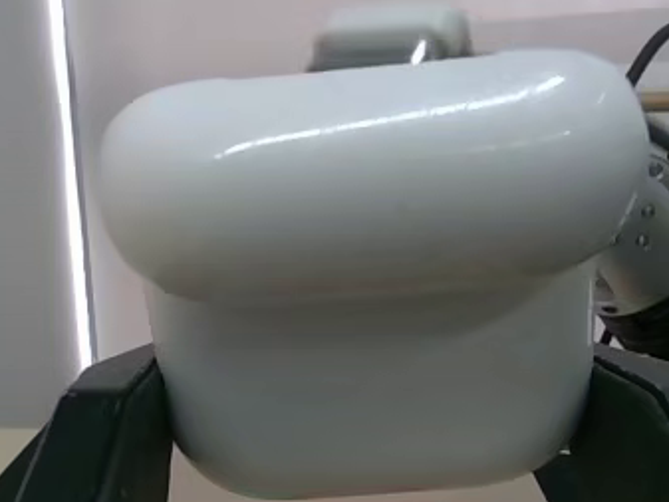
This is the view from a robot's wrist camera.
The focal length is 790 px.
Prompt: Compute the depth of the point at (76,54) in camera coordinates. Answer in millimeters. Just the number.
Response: 873

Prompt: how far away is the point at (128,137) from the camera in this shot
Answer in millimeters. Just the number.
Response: 76

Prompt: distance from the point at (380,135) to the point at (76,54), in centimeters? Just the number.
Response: 88

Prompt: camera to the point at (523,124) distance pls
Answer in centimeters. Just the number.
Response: 7

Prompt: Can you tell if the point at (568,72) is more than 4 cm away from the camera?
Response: yep

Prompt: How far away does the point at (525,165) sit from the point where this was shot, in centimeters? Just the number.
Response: 7

